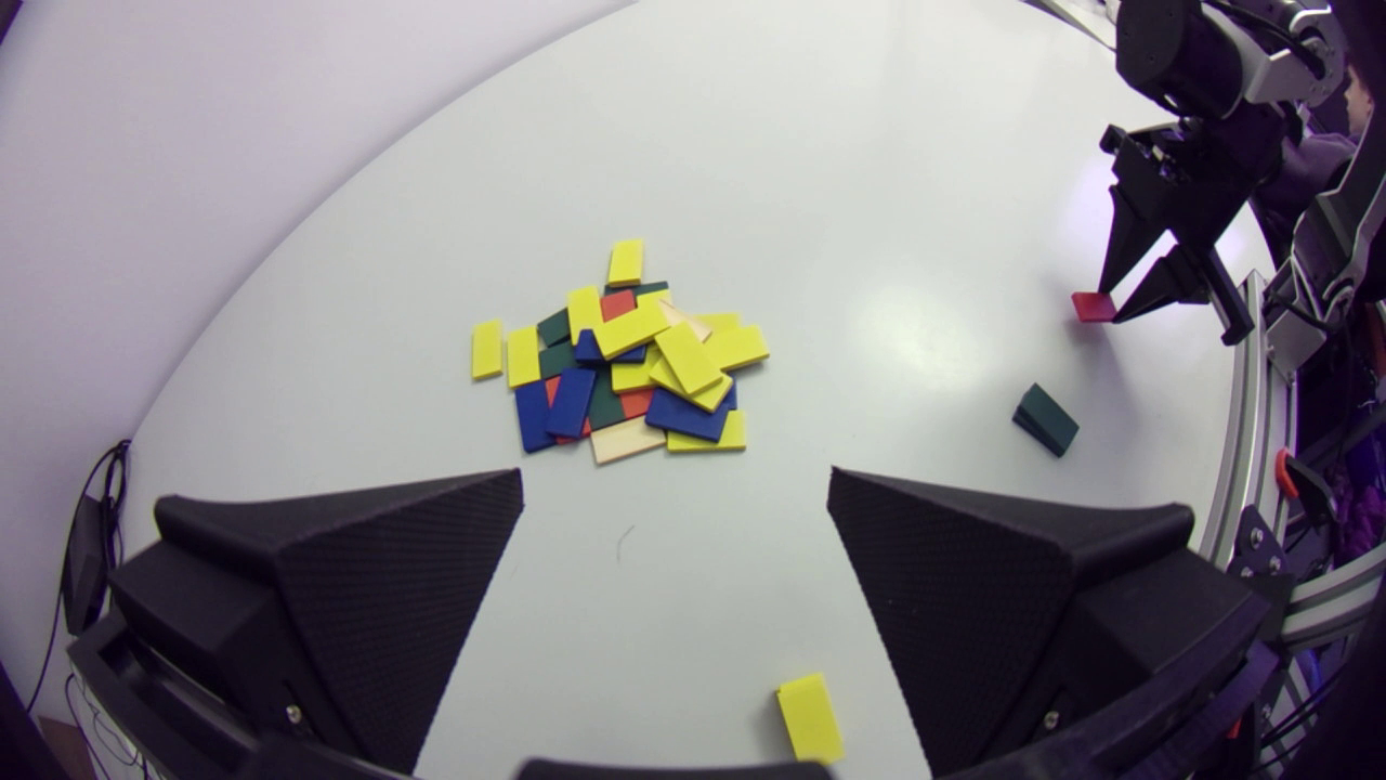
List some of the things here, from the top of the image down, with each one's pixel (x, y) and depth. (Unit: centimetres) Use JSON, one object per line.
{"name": "yellow block", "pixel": [626, 263], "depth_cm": 32.4}
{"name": "yellow block", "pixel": [584, 312], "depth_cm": 30.6}
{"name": "dark green block", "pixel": [553, 329], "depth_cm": 31.1}
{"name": "yellow block", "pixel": [618, 335], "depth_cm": 28.0}
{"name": "yellow block", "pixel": [740, 347], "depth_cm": 27.7}
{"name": "blue block", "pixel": [586, 349], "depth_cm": 28.4}
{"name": "yellow block", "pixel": [486, 355], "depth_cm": 31.1}
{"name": "dark green block", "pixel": [560, 356], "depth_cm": 30.0}
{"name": "yellow block", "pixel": [687, 358], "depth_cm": 26.6}
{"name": "yellow block", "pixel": [523, 363], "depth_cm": 30.2}
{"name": "blue block", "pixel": [532, 406], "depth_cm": 28.6}
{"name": "dark green block", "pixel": [605, 408], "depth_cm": 27.7}
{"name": "blue block", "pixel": [666, 411], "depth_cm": 26.3}
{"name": "blue block", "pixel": [567, 413], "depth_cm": 27.3}
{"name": "yellow block", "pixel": [733, 438], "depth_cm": 25.8}
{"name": "yellow block", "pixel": [805, 703], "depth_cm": 17.5}

